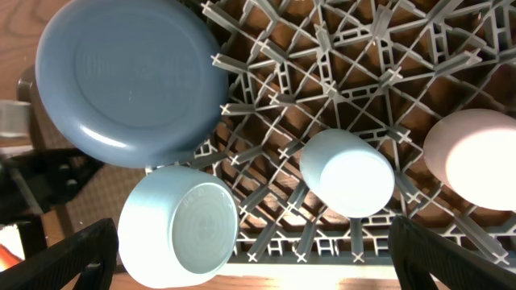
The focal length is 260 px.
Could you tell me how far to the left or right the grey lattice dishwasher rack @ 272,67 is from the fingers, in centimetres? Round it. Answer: right: 2
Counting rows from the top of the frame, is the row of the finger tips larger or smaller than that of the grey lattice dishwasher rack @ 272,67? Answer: Larger.
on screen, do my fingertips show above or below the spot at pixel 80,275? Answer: Above.
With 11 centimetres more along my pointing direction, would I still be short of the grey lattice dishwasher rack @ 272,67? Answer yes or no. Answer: Yes.
